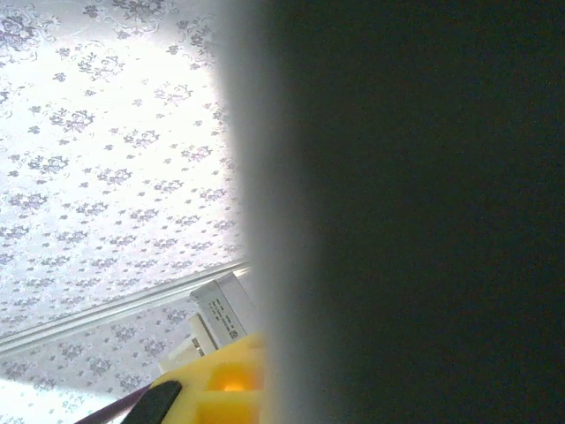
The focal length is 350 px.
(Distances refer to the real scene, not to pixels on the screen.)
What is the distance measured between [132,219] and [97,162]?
0.507 ft

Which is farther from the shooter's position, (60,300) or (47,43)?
(60,300)

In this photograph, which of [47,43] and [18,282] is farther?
[18,282]

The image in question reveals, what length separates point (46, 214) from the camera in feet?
1.801

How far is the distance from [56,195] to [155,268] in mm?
319

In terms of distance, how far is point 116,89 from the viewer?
42.0cm

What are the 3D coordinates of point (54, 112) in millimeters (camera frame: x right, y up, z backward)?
(-281, 122, -418)

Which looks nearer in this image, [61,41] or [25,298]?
[61,41]

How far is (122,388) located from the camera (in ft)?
2.576

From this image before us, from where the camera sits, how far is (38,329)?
83.5cm

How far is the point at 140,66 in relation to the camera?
0.408 m

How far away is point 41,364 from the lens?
0.821 m

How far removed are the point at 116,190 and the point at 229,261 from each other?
39.6 cm

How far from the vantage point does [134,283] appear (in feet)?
2.704

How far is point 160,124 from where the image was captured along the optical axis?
0.484m

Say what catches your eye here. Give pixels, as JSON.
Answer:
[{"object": "dark blurred sheet", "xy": [424, 221]}]

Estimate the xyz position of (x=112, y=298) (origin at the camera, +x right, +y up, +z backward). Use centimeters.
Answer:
(-42.4, -21.2, -84.8)

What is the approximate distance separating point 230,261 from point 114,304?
12.13 inches
